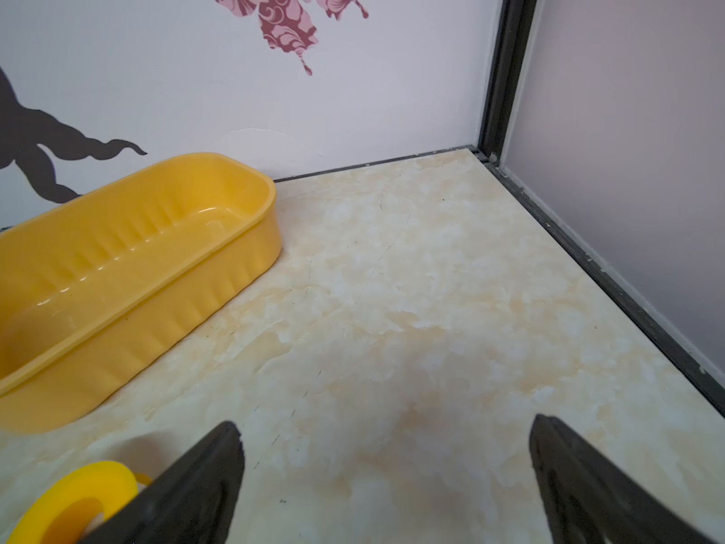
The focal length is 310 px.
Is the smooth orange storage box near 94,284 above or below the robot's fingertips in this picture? above
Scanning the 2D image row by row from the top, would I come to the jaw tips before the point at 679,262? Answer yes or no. no
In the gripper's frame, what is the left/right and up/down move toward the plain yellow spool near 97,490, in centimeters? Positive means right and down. (-15.8, 8.7)
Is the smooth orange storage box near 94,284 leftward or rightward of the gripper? left
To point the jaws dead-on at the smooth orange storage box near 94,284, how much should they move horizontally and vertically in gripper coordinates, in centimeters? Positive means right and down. (-28.3, 5.8)
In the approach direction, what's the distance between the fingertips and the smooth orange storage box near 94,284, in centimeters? 18.7
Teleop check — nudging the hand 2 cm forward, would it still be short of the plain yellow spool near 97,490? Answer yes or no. yes
